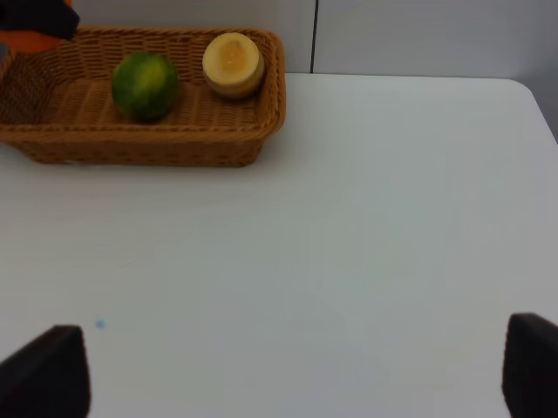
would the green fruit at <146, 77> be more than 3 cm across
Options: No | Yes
Yes
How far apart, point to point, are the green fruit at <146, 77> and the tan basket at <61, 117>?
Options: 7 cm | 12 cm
12 cm
